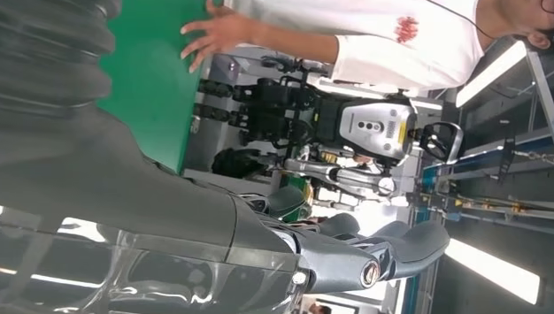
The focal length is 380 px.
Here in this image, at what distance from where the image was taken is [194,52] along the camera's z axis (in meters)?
0.924

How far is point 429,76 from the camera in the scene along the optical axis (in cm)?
100.4

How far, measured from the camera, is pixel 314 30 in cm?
102.7

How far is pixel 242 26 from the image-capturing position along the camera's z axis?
3.039ft

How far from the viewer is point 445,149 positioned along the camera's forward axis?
7.208 feet

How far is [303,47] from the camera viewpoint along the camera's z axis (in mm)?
956

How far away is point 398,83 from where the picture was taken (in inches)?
40.56
